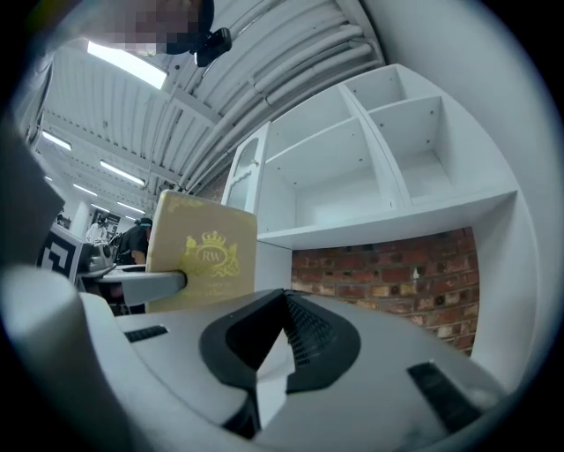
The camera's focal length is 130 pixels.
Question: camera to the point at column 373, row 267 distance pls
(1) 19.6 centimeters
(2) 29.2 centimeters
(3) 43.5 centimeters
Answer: 3

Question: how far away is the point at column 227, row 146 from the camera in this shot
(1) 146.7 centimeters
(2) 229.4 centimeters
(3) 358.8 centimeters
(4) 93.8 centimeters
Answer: 1

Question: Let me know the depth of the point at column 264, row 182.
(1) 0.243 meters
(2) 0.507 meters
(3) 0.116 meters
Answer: 2

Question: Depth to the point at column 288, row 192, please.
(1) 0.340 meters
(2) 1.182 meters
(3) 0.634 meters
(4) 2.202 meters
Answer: 3

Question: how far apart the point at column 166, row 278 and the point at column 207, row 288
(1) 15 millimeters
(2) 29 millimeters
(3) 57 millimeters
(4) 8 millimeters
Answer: 3

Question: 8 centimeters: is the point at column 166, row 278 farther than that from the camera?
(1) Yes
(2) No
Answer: 1

